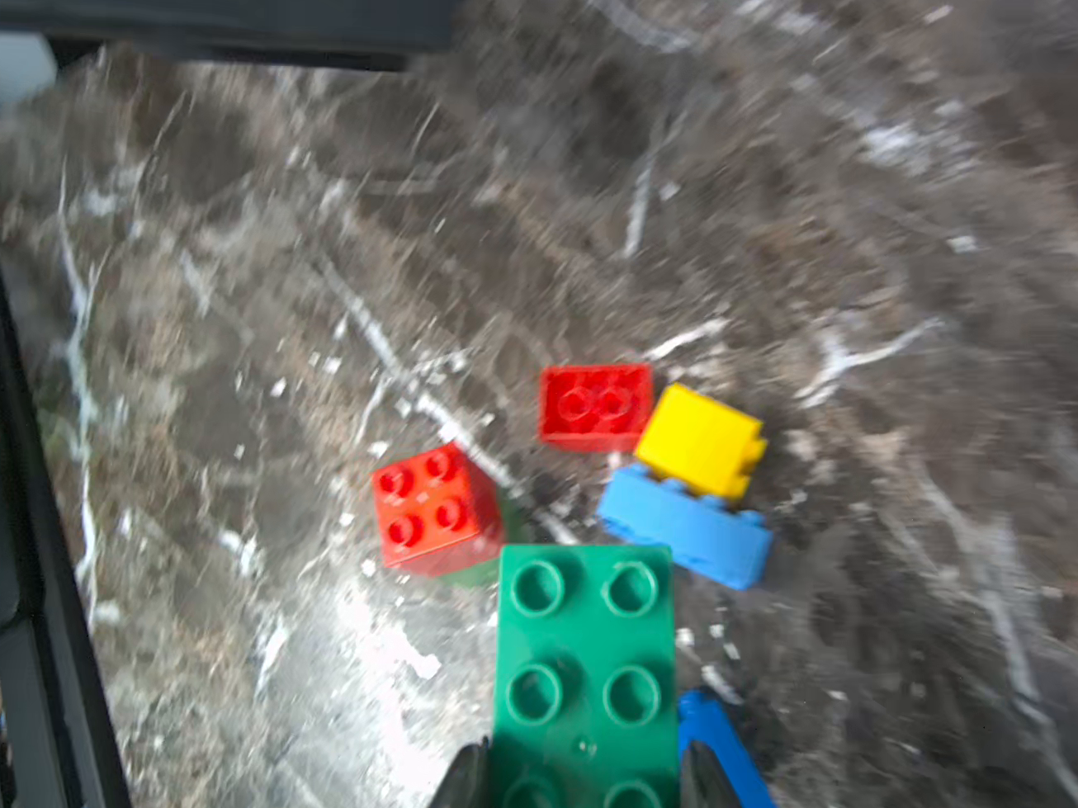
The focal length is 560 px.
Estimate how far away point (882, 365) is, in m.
0.25
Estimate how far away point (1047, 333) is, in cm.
24.5
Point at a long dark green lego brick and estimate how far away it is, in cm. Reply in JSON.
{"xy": [584, 801], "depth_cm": 8.7}
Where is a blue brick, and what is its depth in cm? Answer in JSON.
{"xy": [716, 540], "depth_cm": 20.9}
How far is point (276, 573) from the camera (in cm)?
26.6
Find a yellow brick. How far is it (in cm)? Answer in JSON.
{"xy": [700, 444], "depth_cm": 22.1}
